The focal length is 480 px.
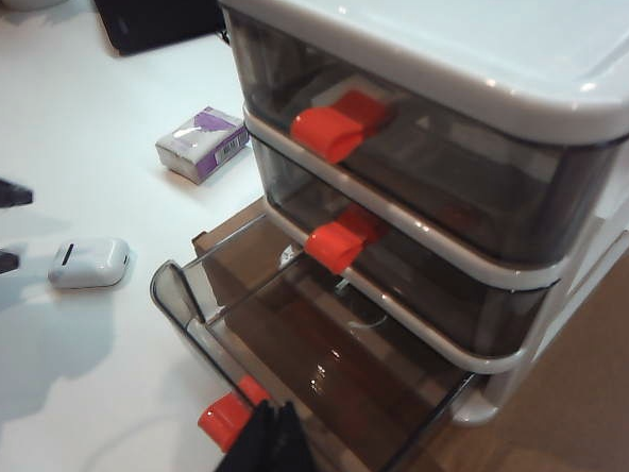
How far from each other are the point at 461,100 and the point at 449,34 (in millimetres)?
18

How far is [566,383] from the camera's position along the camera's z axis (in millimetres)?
207

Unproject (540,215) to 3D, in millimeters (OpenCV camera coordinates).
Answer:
(52, -5, 111)

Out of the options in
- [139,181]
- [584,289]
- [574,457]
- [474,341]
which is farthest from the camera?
[139,181]

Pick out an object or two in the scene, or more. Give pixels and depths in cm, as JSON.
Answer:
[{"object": "drawer", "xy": [455, 139], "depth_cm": 11.6}]

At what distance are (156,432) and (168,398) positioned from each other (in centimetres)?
2.1

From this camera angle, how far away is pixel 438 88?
103 millimetres

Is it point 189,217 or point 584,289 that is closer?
point 584,289

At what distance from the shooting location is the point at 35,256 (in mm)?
403

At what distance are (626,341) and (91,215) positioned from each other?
40.4 cm

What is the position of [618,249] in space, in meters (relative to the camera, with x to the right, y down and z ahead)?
(0.144, 0.006, 0.227)

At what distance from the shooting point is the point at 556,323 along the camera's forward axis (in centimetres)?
20.9

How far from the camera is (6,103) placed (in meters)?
0.566

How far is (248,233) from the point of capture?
27.0 cm

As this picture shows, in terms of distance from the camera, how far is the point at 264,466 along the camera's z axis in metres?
0.086

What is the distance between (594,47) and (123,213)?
0.401 m

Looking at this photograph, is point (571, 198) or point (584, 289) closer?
point (571, 198)

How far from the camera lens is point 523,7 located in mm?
113
